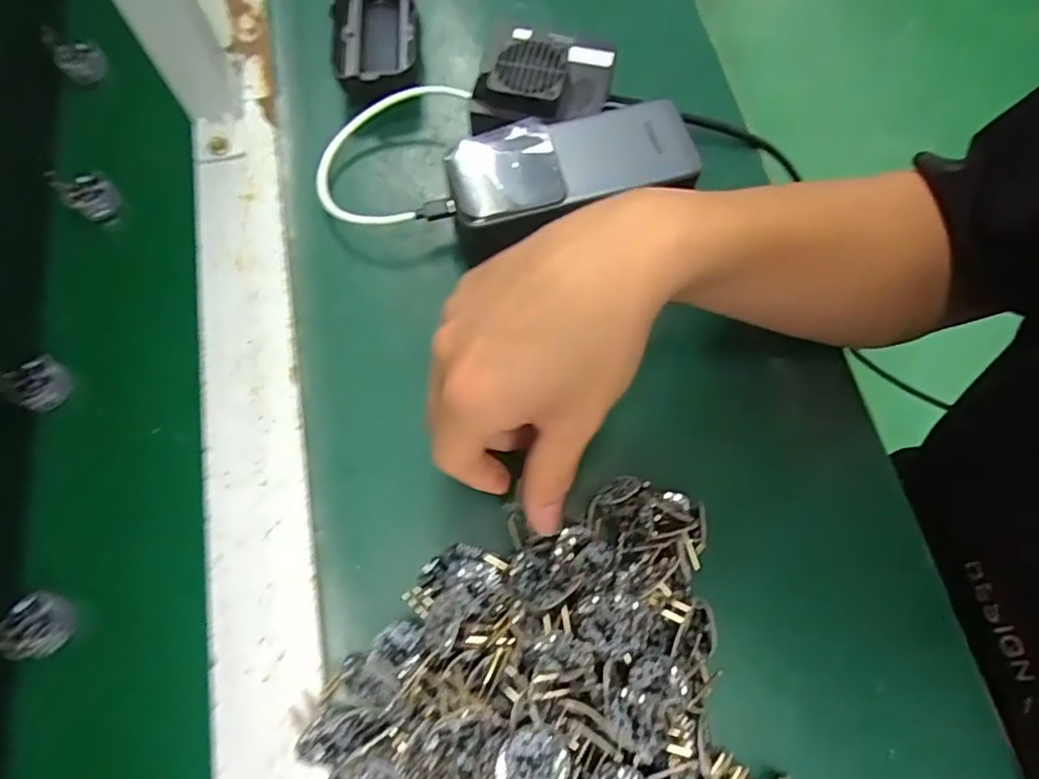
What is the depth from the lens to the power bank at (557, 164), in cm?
31.7
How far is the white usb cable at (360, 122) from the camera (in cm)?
35.1
